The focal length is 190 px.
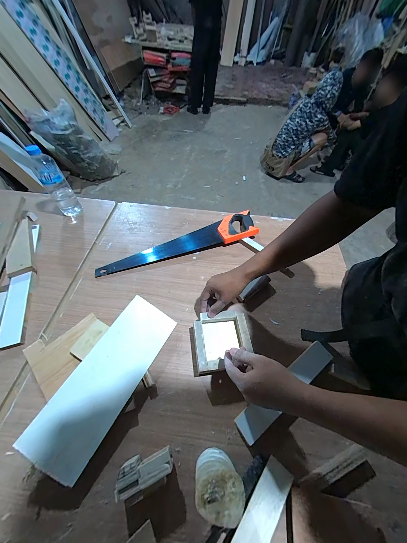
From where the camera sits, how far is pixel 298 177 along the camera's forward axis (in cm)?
216.1

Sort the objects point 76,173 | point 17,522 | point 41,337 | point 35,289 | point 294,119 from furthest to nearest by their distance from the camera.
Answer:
1. point 76,173
2. point 294,119
3. point 35,289
4. point 41,337
5. point 17,522

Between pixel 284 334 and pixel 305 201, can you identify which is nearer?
pixel 284 334

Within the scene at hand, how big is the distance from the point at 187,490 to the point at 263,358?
26.1 centimetres

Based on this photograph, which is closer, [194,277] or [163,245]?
[194,277]

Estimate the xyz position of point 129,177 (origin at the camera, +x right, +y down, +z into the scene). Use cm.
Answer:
(-85.4, -108.4, 223.4)

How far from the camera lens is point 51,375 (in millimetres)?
395

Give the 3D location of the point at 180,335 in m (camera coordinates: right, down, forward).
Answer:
(-0.057, 0.155, 0.471)

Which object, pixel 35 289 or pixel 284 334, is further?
pixel 35 289

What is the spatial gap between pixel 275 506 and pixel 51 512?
35.5 centimetres

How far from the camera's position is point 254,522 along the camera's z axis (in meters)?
0.290

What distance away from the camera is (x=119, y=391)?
382 millimetres

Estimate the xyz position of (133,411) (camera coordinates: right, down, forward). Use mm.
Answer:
(-137, 275, 380)

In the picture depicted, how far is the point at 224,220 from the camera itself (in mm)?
661

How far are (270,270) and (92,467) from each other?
48.4cm

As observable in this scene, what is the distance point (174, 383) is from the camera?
0.412 meters

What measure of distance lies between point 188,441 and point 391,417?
0.318m

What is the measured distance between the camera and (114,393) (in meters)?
0.378

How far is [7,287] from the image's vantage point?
512 mm

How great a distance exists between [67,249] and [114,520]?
623mm

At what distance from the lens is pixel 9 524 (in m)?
0.298

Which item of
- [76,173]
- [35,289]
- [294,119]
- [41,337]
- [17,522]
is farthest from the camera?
[76,173]

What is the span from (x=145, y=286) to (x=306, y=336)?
43.6 cm
